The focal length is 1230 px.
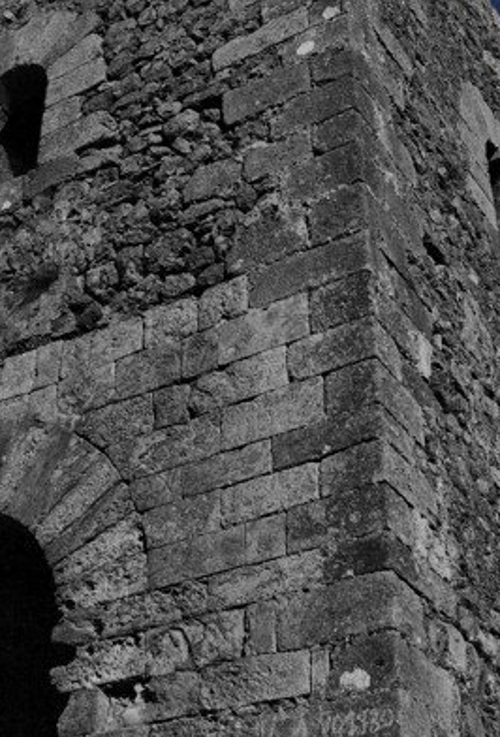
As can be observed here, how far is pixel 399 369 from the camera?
556cm

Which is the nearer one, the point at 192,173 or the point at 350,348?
the point at 350,348

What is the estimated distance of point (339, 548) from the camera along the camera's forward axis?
497 centimetres

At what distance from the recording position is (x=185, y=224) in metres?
6.33

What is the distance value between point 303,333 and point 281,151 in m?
1.13

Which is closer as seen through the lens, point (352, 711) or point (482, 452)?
point (352, 711)

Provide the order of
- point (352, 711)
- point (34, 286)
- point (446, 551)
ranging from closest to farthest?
1. point (352, 711)
2. point (446, 551)
3. point (34, 286)

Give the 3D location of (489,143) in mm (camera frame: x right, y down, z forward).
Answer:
(1722, -1612, 8888)

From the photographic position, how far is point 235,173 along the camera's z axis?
6.30 metres

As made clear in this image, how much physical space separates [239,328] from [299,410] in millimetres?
610

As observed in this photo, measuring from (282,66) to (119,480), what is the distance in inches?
93.0

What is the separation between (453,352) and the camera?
255 inches

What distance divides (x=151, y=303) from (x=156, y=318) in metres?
0.12

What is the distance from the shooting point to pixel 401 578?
4894mm

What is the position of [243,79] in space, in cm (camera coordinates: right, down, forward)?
(-4, -154, 660)

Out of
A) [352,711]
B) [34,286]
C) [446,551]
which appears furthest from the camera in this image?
[34,286]

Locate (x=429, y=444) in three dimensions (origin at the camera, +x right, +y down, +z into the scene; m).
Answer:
(0.83, 0.35, 5.71)

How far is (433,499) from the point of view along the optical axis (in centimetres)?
555

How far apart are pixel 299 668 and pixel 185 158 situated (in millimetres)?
2935

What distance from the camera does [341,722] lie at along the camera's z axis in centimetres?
461

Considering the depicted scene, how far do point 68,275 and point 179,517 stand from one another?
180cm

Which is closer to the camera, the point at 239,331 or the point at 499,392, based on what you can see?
the point at 239,331

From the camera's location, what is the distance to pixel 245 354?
5698 millimetres
